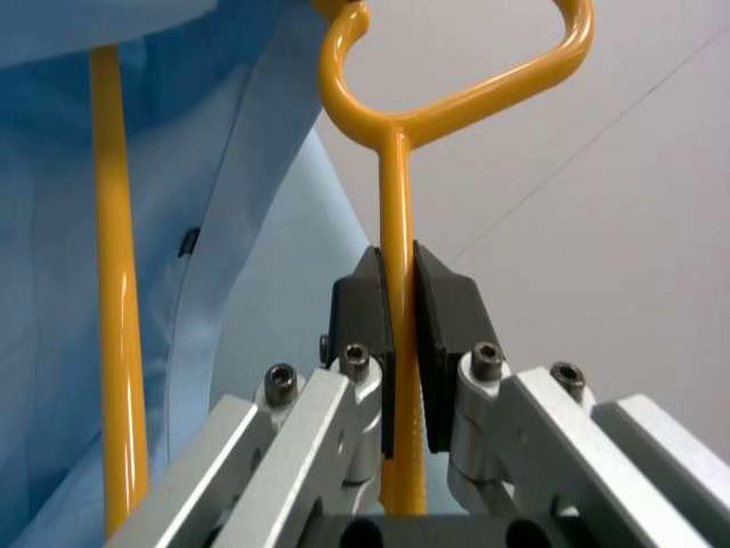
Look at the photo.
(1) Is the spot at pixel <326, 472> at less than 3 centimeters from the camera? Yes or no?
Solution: no
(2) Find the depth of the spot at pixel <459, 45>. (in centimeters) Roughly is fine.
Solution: 74
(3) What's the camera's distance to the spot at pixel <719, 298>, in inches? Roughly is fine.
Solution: 20
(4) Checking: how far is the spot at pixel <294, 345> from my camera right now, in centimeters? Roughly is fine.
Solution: 52
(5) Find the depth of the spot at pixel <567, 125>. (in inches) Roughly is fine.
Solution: 25
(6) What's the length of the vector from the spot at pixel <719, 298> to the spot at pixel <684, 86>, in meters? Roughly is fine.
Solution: 0.27
